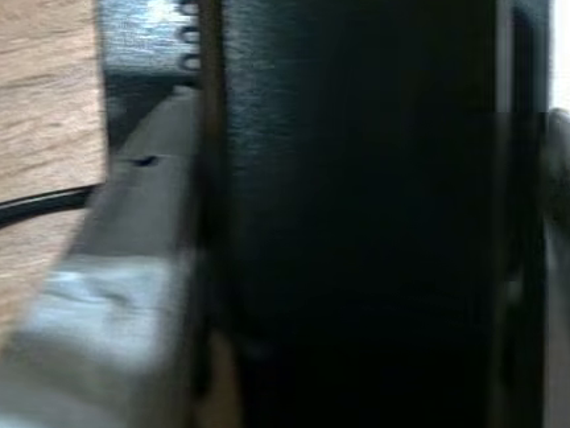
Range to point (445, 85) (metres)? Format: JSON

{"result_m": 0.080}

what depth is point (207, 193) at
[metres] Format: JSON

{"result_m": 0.086}

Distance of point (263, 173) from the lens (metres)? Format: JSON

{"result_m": 0.082}

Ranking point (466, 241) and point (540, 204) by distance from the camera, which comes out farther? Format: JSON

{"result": "point (540, 204)"}

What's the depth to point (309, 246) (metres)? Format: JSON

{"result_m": 0.084}

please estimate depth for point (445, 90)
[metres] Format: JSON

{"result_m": 0.080}

